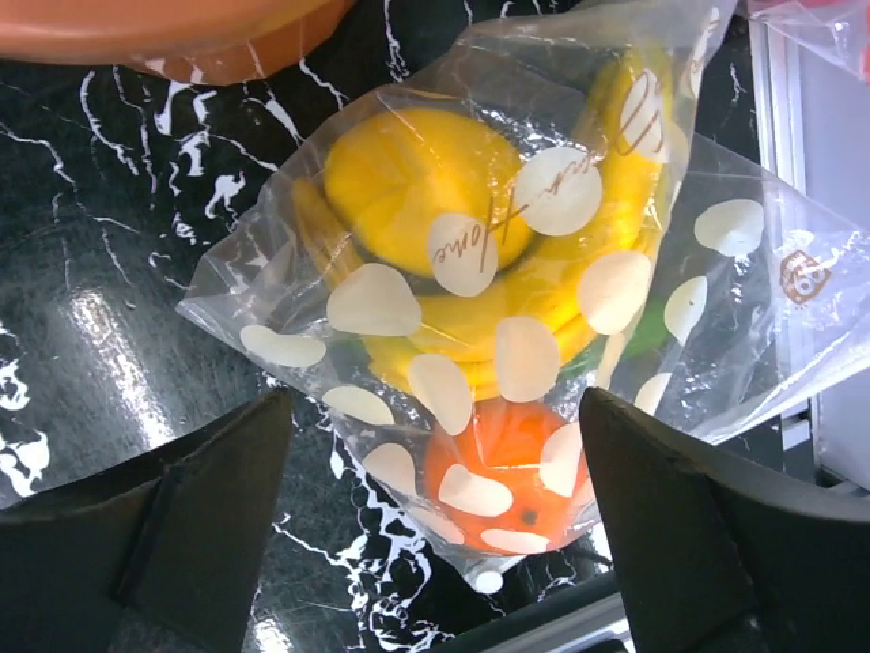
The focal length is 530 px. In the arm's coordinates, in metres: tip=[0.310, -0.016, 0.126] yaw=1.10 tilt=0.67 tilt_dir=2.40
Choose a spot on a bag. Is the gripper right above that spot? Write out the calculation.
Bag: at (439, 268)
Where the gripper would land: (420, 377)
Gap right in the image ≈ 0.006 m
Gap up in the image ≈ 0.034 m
Image right, in the arm's axes = (cos(yaw), sin(yaw)) = (cos(1.10), sin(1.10)) = (0.454, 0.891)
Image up, in the arm's axes = (-sin(yaw), cos(yaw)) = (-0.891, 0.454)
Move = gap right · image right + gap up · image up = 0.006 · (0.454, 0.891) + 0.034 · (-0.891, 0.454) = (-0.028, 0.021) m
Goal = tip + move = (0.310, -0.016) + (-0.028, 0.021) = (0.282, 0.005) m
Distance to move = √((-0.028)² + 0.021²) = 0.035 m
Lined up (within 0.02 m)? 0.035 ≥ 0.02, so no
